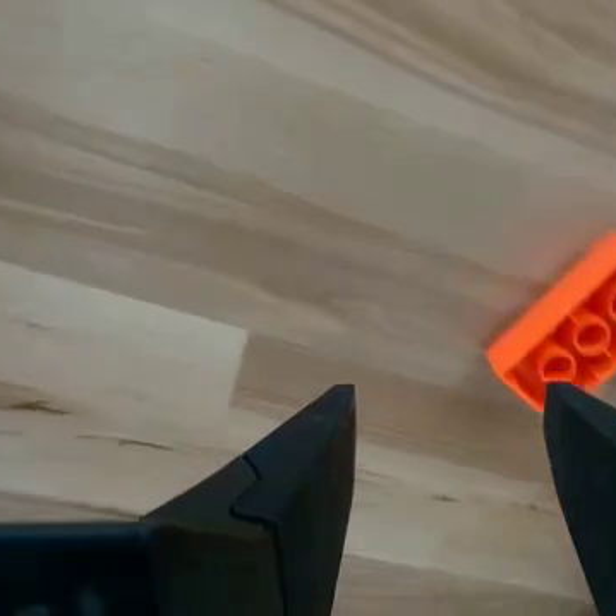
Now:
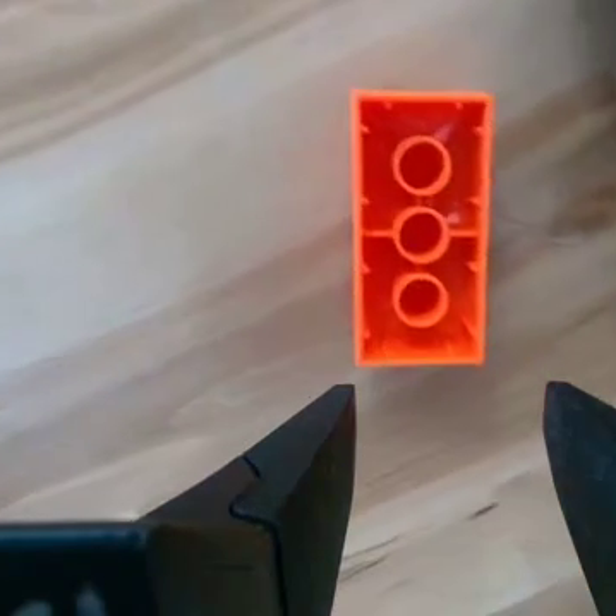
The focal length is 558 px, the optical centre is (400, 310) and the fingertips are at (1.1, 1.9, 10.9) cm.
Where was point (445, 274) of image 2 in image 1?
[580, 366]
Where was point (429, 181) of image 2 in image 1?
out of view
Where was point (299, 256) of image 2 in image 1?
[497, 276]
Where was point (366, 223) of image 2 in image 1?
[574, 310]
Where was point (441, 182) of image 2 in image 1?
out of view
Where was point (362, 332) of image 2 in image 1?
[514, 361]
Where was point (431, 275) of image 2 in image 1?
[574, 361]
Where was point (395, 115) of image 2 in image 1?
out of view
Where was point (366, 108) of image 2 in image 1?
out of view
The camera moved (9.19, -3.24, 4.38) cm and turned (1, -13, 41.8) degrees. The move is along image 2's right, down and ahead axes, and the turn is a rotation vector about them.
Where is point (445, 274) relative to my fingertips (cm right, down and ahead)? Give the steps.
Same point in image 1: (580, 366)
Lens distortion: small
Without the rotation = (580, 366) rotated by (-1, 13, -41.8) degrees = (716, 185)
Shift in x = 716 - 445 = 271 px
Pixels from centre = 716 - 400 = 316 px
Depth = (focal length * move right - pixels from centre * move ahead) / shift = (558 * 9.19 - 316 * 4.38) / 271 = (5128.02 - 1384.08) / 271 = 3743.94 / 271 = 13.8 cm
Right of the camera = (x - centre x) * depth / focal length = (445 - 400) * 13.8 / 558 = 1.1 cm
Down from the camera = (y - centre y) * depth / focal length = (274 - 310) * 13.8 / 558 = -0.9 cm
Offset = (right, down, depth) - fingertips = (1.1, -0.9, 13.8) - (1.1, 1.9, 10.9) = (0.0, -2.8, 2.9) cm
Would closing now pinch that exact spot? no
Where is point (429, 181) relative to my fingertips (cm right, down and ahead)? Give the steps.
Same point in image 1: out of view, so can't triangulate
Depth ≈ 13.2 cm
Right of the camera = (x - centre x) * depth / focal length = (429 - 400) * 13.2 / 558 = 0.7 cm
Down from the camera = (y - centre y) * depth / focal length = (181 - 310) * 13.2 / 558 = -3.1 cm
Offset = (right, down, depth) - fingertips = (0.7, -3.1, 13.2) - (1.1, 1.9, 10.9) = (-0.4, -5.0, 2.3) cm
Would closing now pinch that exact spot? no
